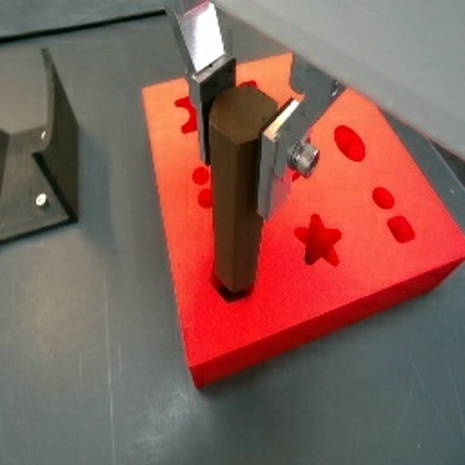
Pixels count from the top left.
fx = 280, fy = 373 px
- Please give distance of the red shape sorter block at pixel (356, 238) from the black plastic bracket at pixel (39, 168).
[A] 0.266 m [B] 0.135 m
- [A] 0.266 m
